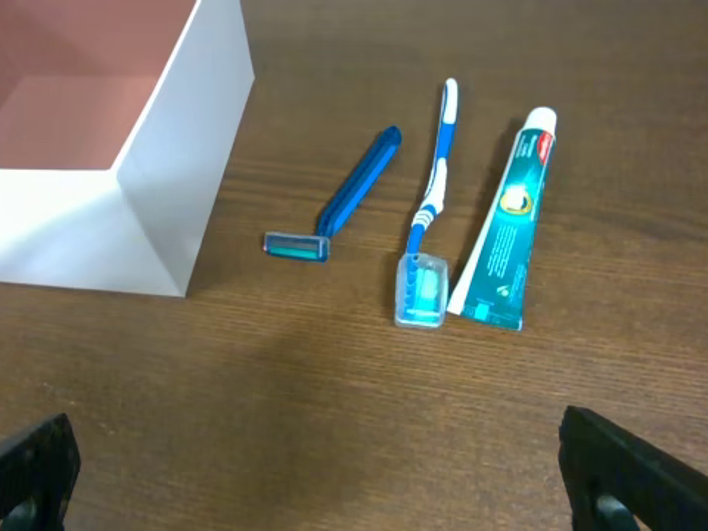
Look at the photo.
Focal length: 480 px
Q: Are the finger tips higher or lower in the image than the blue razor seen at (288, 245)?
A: Lower.
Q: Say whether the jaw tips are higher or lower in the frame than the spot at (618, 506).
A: Higher.
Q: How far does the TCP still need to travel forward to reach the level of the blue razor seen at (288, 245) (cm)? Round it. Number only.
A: 17
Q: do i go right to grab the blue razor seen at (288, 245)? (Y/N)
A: N.
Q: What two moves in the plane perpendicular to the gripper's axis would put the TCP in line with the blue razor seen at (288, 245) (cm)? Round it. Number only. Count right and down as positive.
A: [-1, 3]
